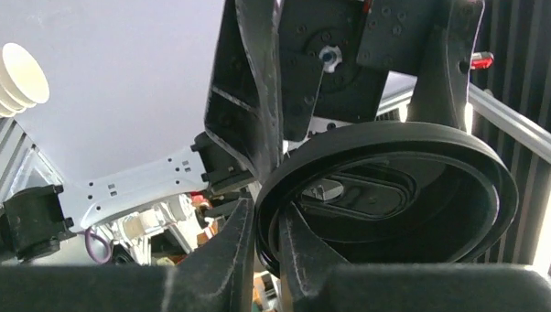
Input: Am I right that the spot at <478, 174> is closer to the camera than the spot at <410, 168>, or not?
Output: Yes.
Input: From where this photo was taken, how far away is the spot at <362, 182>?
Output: Depth: 150 mm.
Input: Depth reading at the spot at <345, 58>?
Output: Roughly 236 mm.
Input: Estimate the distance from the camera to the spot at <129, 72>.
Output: 775 mm.
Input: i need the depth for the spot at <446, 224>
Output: I'd estimate 155 mm.
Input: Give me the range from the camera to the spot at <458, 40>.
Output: Around 216 mm.
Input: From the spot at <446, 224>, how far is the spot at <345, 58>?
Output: approx 120 mm
